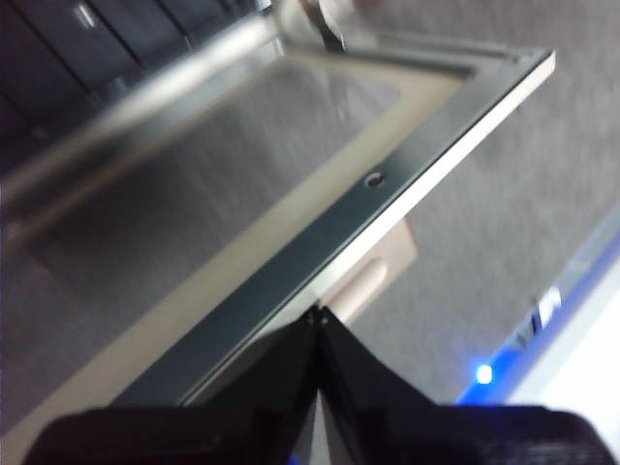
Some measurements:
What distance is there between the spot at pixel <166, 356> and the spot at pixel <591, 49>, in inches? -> About 17.7 inches.
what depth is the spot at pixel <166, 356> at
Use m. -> About 0.123 meters.
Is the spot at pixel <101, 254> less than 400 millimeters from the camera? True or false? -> True.
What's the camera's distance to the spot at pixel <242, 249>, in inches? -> About 6.1 inches.
